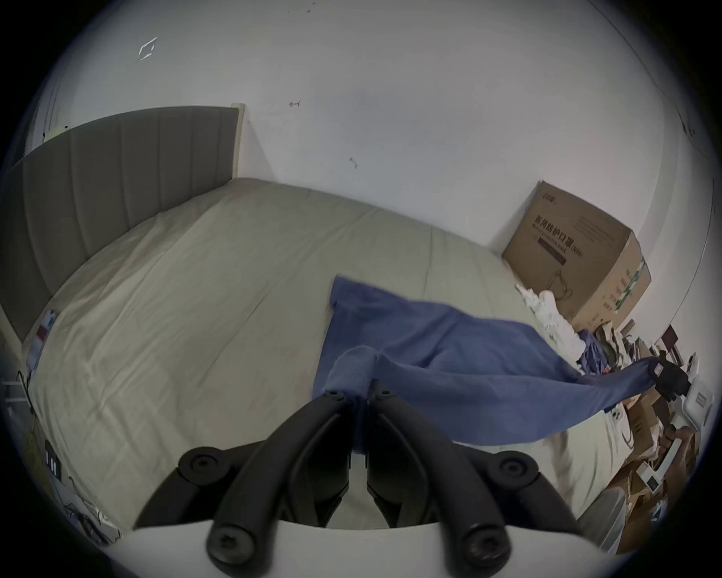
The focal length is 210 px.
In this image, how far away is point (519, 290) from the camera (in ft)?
2.310

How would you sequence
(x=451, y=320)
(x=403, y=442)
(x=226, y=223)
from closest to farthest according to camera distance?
(x=403, y=442), (x=451, y=320), (x=226, y=223)

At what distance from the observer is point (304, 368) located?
26.6 cm

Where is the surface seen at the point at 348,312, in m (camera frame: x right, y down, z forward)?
(-0.021, 0.038, 0.354)

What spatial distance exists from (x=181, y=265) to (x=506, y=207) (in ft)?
4.281

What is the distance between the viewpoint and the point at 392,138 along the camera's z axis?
769mm

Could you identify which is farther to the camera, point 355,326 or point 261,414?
point 355,326

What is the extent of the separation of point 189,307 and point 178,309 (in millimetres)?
21

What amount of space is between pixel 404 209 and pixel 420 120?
1.415 feet

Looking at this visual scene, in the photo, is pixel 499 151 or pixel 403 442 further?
pixel 499 151

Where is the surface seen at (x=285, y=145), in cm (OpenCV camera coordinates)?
(-34.7, -66.8, 80.3)

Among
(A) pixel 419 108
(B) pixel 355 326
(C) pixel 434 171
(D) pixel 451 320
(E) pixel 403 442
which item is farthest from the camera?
(C) pixel 434 171

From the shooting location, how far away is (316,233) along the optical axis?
0.567 metres

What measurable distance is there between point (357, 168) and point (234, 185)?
21.89 inches

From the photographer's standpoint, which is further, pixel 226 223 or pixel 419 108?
pixel 419 108

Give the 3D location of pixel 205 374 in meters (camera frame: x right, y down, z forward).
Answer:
(-0.196, 0.107, 0.210)

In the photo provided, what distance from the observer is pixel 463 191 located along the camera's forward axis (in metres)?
0.877

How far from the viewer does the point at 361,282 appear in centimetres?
44.5

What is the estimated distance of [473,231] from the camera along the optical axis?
994 millimetres

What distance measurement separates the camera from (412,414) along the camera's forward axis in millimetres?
74

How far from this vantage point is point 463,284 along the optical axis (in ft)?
1.906

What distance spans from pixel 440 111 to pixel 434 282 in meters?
0.773

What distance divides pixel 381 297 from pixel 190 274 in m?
0.378
